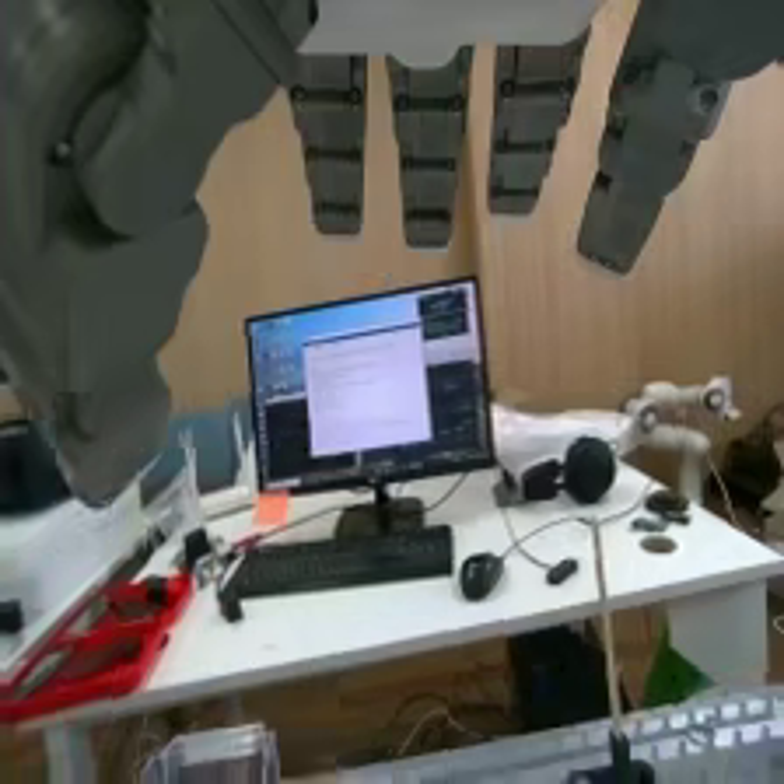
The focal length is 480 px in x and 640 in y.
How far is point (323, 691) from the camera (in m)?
1.79
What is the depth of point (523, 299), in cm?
257.6
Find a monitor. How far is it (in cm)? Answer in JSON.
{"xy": [379, 390], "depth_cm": 107.8}
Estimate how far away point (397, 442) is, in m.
1.07
